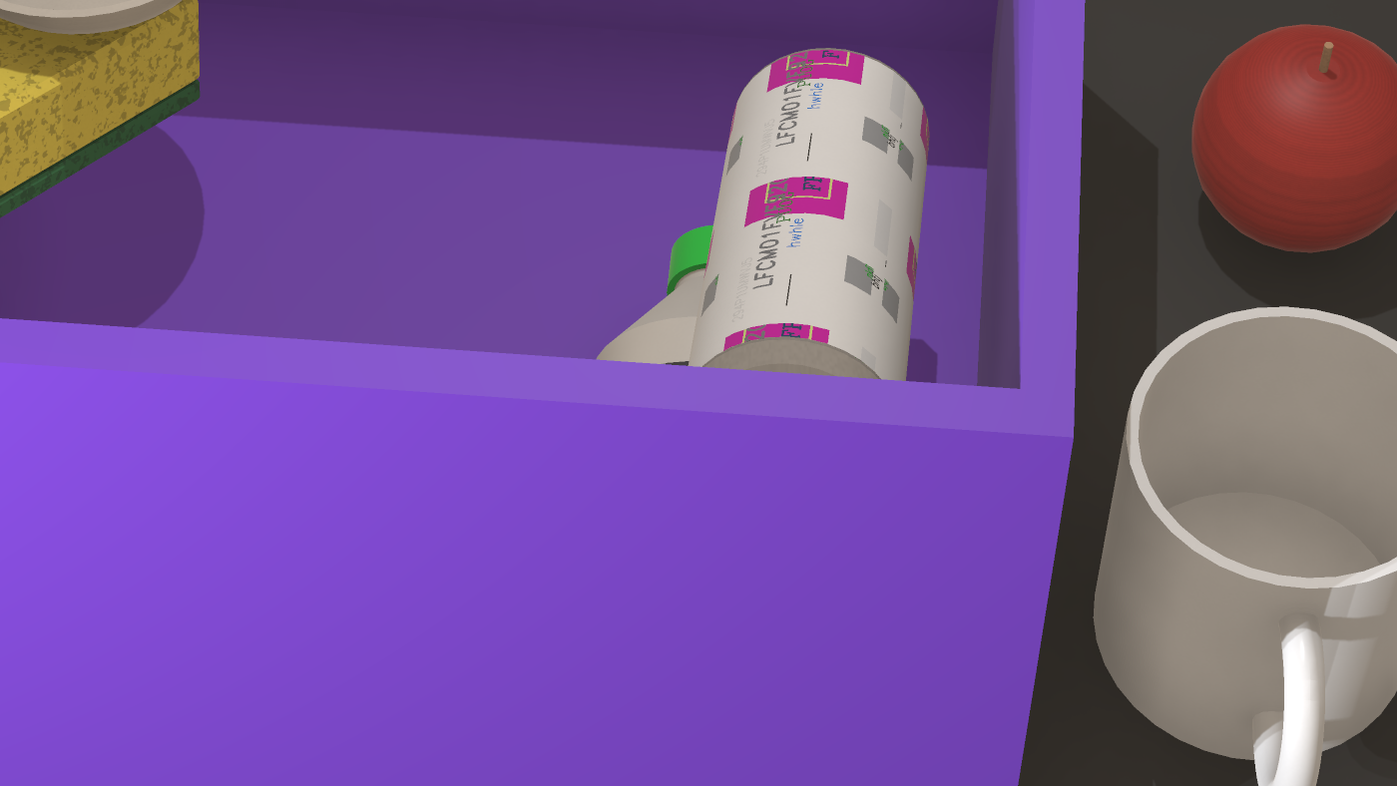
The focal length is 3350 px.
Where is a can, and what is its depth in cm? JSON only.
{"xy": [817, 221], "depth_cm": 82.2}
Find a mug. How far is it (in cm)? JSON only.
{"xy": [1269, 495], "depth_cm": 91.3}
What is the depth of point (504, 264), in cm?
96.1
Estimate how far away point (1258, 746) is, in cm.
84.7
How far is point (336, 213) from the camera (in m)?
0.971
